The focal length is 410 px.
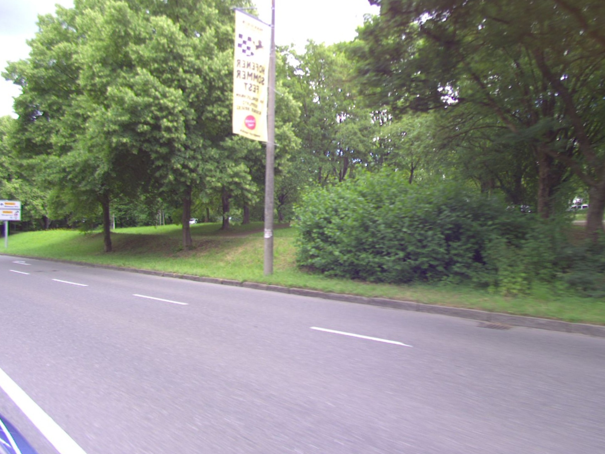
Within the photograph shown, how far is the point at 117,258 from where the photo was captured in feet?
74.2

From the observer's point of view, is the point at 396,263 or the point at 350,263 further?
the point at 350,263

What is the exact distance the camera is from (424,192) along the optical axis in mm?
13088

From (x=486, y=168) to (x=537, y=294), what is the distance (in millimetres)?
19156

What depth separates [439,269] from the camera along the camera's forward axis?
10566 mm

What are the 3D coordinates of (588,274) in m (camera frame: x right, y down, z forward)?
(6.04, 0.97, 8.32)

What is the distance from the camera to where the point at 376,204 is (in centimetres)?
1088

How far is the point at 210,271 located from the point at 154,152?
578 cm

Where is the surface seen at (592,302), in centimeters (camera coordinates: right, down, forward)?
(544, 138, 738)

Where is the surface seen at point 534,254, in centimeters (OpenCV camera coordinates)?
(564, 66, 966)

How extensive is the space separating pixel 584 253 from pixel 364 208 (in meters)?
5.57

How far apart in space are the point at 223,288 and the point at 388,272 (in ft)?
15.3

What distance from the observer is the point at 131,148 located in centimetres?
1723

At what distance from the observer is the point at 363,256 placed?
39.6ft

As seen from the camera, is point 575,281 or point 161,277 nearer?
point 575,281

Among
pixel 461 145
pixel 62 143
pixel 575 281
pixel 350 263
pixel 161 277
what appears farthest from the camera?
pixel 461 145

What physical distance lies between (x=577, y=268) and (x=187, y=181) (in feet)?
48.9

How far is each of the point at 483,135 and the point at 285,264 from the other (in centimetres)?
1696

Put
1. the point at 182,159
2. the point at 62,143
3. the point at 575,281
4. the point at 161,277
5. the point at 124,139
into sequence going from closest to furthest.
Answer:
the point at 575,281, the point at 161,277, the point at 124,139, the point at 182,159, the point at 62,143

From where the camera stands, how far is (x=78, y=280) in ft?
46.5

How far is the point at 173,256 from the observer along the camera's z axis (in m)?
21.2

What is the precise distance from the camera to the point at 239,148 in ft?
63.5

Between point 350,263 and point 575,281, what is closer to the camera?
point 575,281
